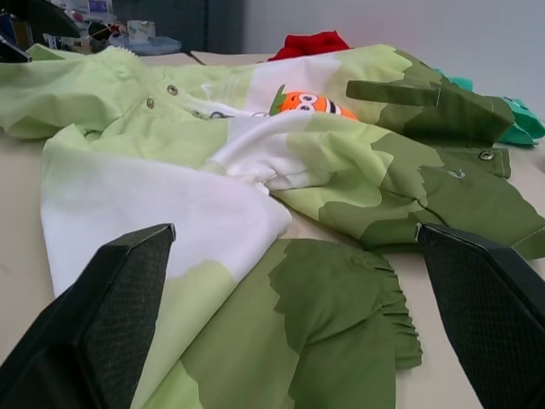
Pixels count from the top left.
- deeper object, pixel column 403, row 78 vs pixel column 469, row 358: pixel column 403, row 78
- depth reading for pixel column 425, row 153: 27 centimetres
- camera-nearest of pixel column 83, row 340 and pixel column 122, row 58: pixel column 83, row 340
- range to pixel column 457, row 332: 8 centimetres
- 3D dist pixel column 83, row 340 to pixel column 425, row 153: 26 centimetres
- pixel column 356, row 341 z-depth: 16 centimetres
